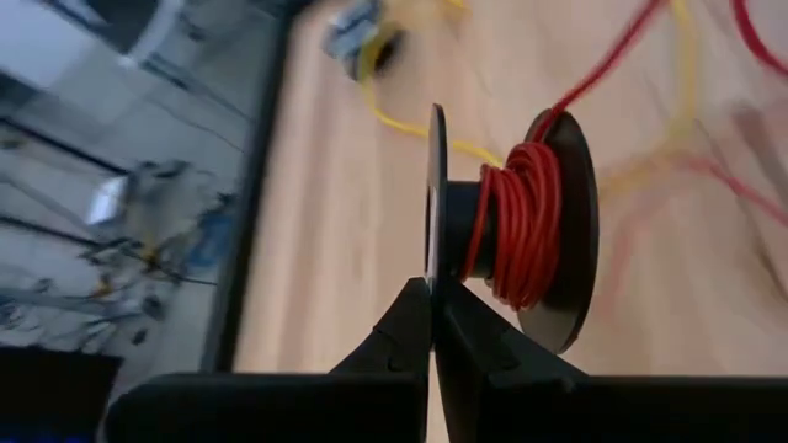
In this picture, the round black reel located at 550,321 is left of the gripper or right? To center on the round black reel located at 550,321, the arm must translate right.
